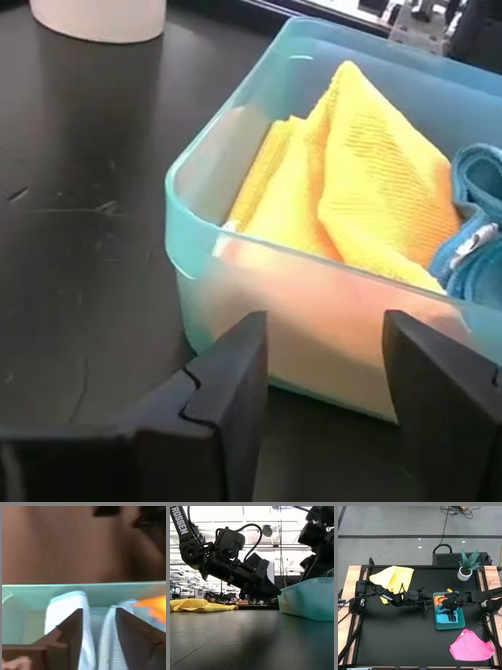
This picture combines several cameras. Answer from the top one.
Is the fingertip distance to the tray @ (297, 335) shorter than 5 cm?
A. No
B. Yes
B.
